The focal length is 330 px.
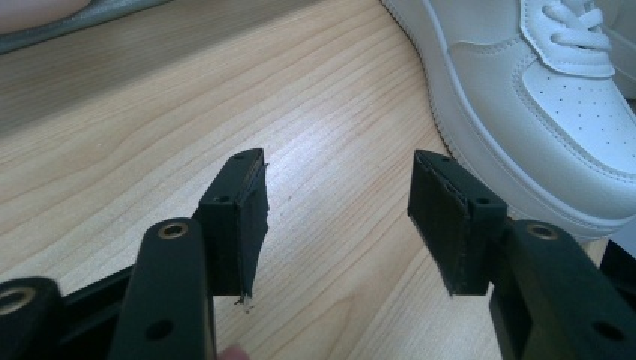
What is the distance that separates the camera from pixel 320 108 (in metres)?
0.195

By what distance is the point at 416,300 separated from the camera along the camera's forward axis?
15.6 centimetres

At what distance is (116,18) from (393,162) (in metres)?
0.181

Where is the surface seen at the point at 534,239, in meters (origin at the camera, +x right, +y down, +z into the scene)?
(0.046, 0.013, 0.069)

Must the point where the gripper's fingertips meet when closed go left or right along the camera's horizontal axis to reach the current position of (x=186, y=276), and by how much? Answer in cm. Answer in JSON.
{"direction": "left", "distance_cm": 2.9}

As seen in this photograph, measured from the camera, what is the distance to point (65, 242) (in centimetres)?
12.9

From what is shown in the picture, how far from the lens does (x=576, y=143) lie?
15.4 cm

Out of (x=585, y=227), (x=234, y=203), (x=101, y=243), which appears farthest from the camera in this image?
(x=585, y=227)

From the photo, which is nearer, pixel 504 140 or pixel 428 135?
pixel 504 140

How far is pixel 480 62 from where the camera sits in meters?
0.180

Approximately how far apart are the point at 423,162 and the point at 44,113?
170 millimetres

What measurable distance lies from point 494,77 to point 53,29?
0.233 m

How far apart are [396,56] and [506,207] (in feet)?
0.621

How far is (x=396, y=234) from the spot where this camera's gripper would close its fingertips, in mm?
79

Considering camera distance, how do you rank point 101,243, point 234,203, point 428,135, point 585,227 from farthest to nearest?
point 428,135, point 585,227, point 101,243, point 234,203

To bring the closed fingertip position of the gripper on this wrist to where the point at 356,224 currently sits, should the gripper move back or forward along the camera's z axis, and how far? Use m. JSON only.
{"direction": "forward", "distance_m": 0.059}

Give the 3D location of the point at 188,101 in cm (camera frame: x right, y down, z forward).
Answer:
(-7.0, -4.2, 17.4)

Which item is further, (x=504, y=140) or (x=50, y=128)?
(x=504, y=140)

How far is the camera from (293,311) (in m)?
0.140

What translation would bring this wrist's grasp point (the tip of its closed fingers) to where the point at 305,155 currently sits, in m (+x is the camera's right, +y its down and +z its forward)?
(-0.012, -0.009, 0.070)

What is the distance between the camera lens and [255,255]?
0.305ft

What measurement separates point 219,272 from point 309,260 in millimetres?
74

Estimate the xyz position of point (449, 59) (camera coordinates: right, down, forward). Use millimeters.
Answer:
(81, -75, 201)

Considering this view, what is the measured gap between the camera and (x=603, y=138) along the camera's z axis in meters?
0.156

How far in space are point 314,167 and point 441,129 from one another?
0.092m

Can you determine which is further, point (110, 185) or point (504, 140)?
point (504, 140)

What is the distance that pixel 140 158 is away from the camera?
0.502 feet
